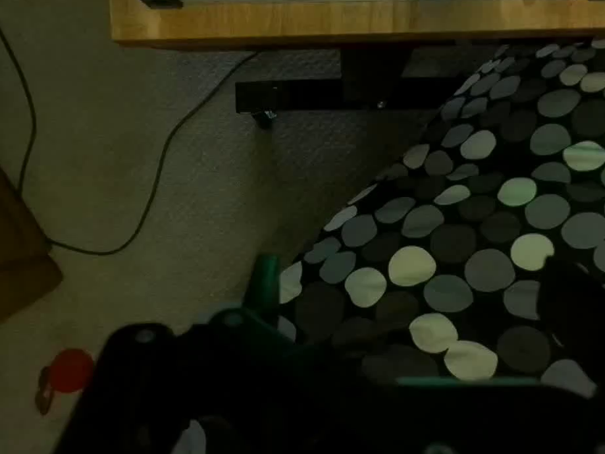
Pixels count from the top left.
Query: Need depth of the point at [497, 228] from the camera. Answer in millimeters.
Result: 544 millimeters
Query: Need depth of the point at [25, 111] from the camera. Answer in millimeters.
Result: 1340 millimeters
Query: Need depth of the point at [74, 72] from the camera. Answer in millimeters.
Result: 1313 millimeters
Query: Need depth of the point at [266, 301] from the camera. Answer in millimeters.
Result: 129 millimeters
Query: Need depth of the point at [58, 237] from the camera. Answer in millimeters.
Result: 1362 millimeters
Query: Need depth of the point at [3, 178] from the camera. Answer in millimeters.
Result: 1332 millimeters
